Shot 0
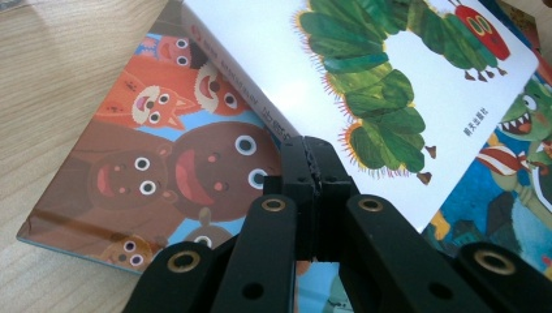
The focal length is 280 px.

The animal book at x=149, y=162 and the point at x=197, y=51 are fifty-nine millimetres apart.
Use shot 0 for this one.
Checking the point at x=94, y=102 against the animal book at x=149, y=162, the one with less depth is the animal book at x=149, y=162.
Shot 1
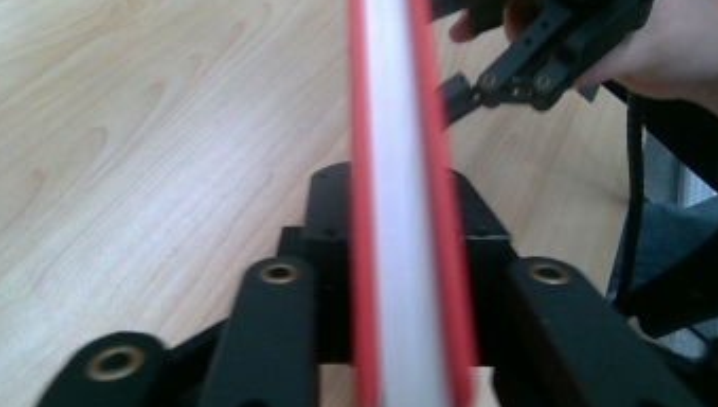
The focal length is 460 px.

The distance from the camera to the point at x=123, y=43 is two hundred ninety-seven millimetres.
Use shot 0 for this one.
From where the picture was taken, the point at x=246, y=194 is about one hundred fifteen millimetres away.
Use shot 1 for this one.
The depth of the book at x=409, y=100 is eighty-two millimetres.
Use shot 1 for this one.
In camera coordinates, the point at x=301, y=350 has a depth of sixty-one millimetres.
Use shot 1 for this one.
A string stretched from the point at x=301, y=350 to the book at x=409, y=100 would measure forty-six millimetres.
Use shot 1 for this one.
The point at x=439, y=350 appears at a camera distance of sixty-nine millimetres.
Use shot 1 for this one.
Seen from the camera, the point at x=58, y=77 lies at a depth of two hundred seventy millimetres.
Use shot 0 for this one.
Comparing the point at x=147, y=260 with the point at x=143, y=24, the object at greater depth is the point at x=143, y=24.
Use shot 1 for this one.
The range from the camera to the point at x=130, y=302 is two hundred thirty-eight millimetres.
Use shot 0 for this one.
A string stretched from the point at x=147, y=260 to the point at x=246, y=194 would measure forty-two millimetres.
